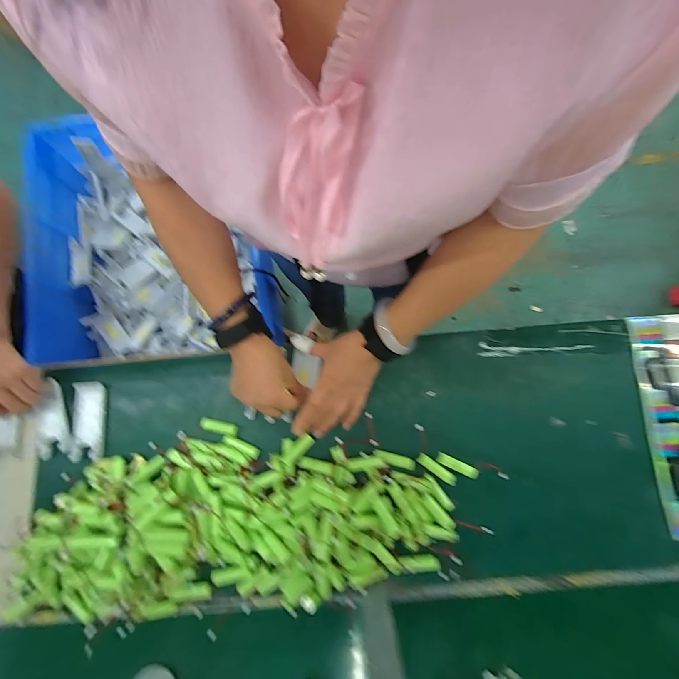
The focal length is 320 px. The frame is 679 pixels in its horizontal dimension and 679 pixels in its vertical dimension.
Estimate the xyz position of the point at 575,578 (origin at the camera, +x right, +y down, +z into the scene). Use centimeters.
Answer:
(31.6, 32.1, 42.3)

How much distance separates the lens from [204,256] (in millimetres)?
351

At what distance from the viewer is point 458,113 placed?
0.534 ft

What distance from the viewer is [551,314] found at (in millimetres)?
1210

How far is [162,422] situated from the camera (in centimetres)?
46.5

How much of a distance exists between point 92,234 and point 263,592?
2.399 feet

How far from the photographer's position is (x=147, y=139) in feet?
0.688

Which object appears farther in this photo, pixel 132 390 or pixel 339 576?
pixel 132 390

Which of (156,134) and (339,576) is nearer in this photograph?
(156,134)

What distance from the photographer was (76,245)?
0.650 metres

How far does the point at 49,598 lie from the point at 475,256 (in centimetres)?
67.4

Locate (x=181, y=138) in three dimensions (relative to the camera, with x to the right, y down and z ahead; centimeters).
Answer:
(-10.5, -13.4, 21.1)

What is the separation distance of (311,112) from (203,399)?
1.323 ft

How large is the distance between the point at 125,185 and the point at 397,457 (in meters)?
0.793

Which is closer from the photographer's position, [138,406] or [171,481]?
[171,481]

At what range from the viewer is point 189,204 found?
1.091ft

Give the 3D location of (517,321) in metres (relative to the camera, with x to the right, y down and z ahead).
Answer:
(0.713, -0.071, 1.264)

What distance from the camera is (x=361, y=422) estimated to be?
0.455 m

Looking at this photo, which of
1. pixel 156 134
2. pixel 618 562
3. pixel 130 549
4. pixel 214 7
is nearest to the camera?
pixel 214 7

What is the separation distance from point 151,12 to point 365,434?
0.439 meters

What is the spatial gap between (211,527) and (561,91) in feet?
1.651

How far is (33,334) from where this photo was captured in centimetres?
54.0

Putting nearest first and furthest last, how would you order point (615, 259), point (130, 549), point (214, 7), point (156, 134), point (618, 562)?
1. point (214, 7)
2. point (156, 134)
3. point (130, 549)
4. point (618, 562)
5. point (615, 259)
